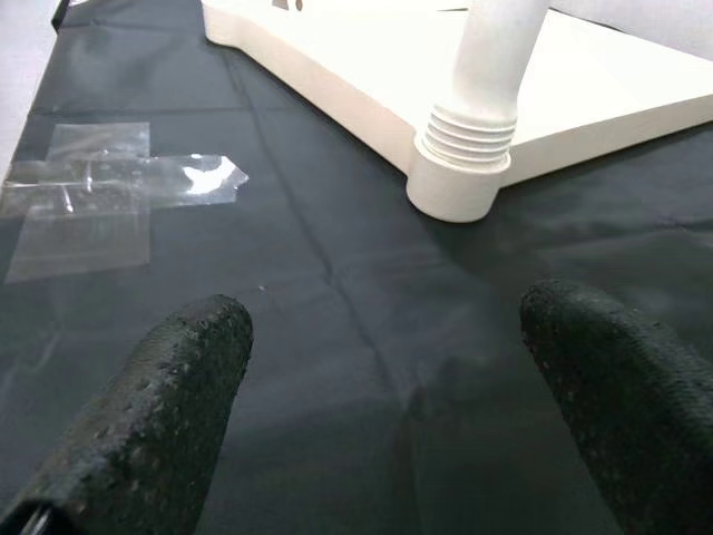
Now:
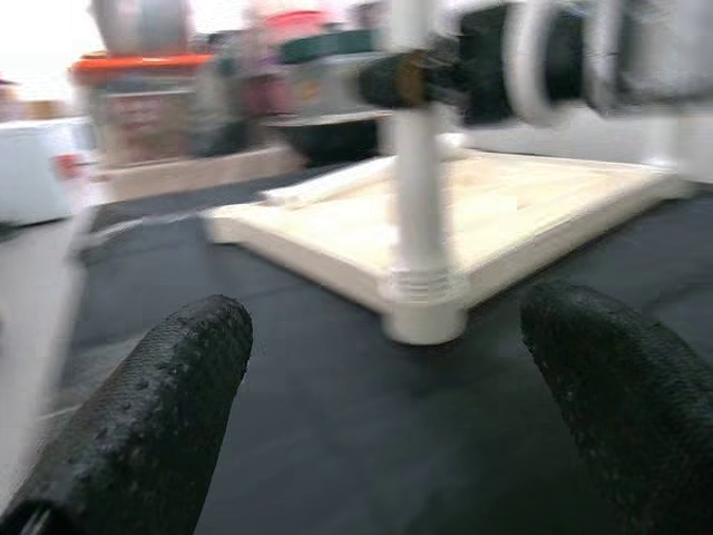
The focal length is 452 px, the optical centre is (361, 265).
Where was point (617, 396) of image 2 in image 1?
on the gripper
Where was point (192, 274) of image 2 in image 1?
[185, 71]
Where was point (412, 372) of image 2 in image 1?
[430, 246]
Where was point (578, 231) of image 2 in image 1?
[645, 124]
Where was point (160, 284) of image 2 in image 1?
[146, 75]
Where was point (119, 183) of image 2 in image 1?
out of view
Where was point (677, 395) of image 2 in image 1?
on the gripper
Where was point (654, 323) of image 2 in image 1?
on the gripper
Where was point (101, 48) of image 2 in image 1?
out of view
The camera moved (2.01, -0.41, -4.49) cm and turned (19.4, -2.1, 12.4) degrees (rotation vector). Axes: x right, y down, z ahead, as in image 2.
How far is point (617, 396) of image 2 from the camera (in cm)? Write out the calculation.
Same point in image 1: it moves with the camera, so can't triangulate
Estimated depth ≈ 7.0 cm
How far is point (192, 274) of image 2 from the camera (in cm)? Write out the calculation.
Same point in image 1: (185, 71)
Lens distortion: small
With the camera's turn undone = (185, 71) rotated by (-19.4, 2.1, -12.4) degrees = (196, 271)
Parallax in x = 196 − 192 = 4 px, too small to triangulate
Estimated depth ≈ 45.1 cm
